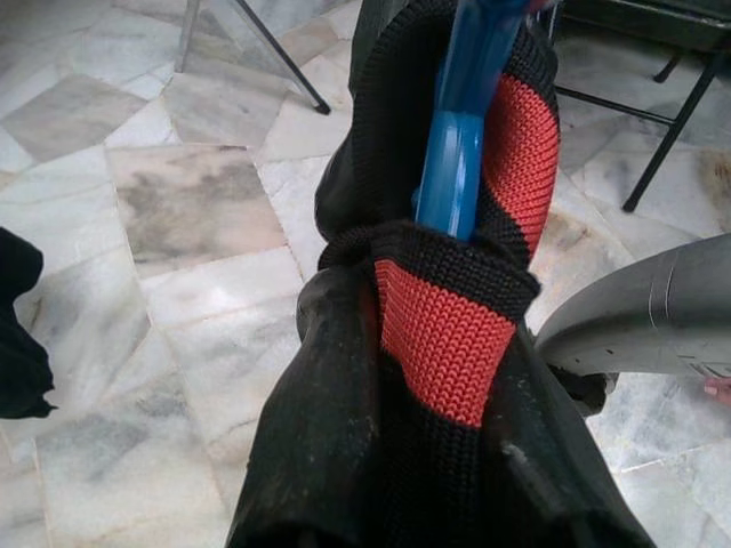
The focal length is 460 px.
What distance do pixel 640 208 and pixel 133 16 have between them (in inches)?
53.62

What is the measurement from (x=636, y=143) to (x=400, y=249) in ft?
3.995

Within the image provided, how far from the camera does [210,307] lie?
878mm

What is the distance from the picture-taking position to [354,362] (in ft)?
0.201

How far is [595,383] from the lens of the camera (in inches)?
17.79

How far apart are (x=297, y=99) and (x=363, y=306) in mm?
1123

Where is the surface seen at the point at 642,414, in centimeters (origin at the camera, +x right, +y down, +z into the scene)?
(50.3, 24.7, 82.9)

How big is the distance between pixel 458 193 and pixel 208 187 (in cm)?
101.3

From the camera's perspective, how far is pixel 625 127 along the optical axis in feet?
3.549

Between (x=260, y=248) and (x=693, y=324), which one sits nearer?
(x=693, y=324)

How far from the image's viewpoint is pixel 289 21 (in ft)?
4.006

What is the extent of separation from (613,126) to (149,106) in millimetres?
1110

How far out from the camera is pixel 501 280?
0.057 metres

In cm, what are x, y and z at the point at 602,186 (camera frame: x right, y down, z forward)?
(52.2, -20.2, 100.6)

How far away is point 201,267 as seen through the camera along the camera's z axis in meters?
0.914

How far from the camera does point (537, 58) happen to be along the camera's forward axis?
0.066 meters

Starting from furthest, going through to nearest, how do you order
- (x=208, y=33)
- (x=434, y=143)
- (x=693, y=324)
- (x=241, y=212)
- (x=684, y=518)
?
(x=208, y=33), (x=241, y=212), (x=684, y=518), (x=693, y=324), (x=434, y=143)

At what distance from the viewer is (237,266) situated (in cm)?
91.5

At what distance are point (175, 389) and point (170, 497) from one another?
173mm

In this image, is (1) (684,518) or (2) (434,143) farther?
(1) (684,518)

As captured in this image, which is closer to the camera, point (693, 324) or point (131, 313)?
point (693, 324)

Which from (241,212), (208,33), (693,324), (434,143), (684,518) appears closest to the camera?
(434,143)

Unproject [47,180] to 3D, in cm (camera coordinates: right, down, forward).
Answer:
(-70.0, -21.5, 100.9)
